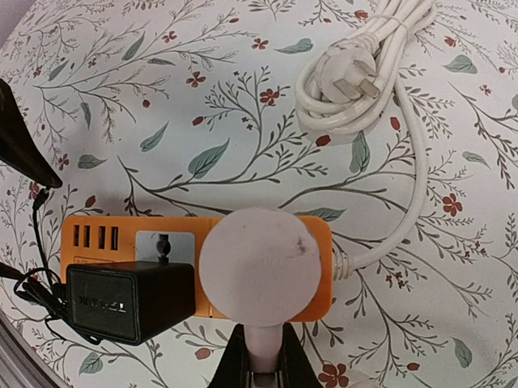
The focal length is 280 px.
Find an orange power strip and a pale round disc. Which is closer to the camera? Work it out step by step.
Orange power strip: at (92, 238), depth ~ 13.7 cm
Pale round disc: at (260, 258), depth ~ 7.4 cm
Comparison: 7.4 < 13.7
Closer: pale round disc
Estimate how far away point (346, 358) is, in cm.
13.1
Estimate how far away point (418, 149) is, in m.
0.145
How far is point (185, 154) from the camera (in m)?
0.174
